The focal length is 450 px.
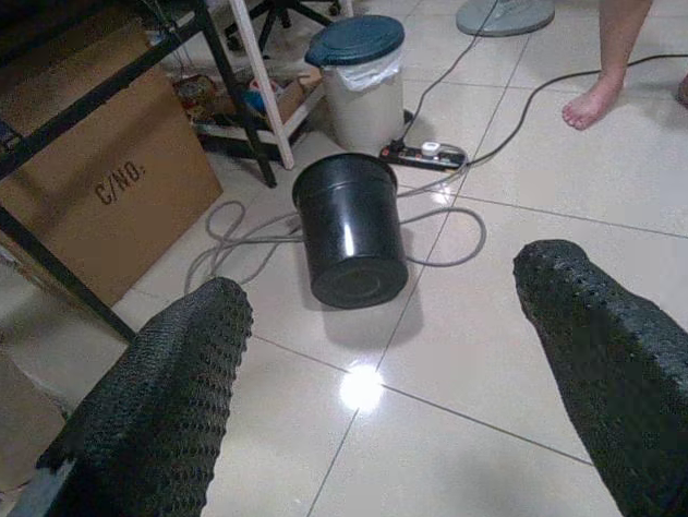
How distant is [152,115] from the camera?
102.4cm

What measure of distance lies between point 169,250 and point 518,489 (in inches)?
38.27

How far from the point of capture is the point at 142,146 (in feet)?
3.363

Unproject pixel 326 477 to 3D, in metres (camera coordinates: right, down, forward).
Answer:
(-0.030, 0.375, 0.763)

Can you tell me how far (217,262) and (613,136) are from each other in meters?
1.083

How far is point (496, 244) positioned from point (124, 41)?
35.65 inches

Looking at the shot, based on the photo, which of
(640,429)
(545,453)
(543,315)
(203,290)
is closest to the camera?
(640,429)

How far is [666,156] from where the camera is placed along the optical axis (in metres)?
1.077

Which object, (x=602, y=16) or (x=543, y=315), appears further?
(x=602, y=16)

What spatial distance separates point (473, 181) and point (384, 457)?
0.713 metres

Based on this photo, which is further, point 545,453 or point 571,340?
point 545,453

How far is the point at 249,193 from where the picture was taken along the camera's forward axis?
50.57 inches

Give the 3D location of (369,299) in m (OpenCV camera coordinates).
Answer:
(0.053, 0.085, 0.936)

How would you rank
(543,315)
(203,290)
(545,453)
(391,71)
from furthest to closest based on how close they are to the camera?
(391,71), (545,453), (203,290), (543,315)

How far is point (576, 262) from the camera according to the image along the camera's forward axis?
0.083 m

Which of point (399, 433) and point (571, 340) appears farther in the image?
point (399, 433)

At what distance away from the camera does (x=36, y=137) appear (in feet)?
2.339

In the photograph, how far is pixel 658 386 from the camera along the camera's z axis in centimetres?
5.9

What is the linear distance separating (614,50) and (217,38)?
99.6 cm

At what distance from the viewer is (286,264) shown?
3.549ft

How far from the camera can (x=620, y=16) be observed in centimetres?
107.3

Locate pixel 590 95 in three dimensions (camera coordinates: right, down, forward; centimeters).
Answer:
(67.9, -44.9, 120.8)

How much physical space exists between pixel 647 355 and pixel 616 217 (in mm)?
1091
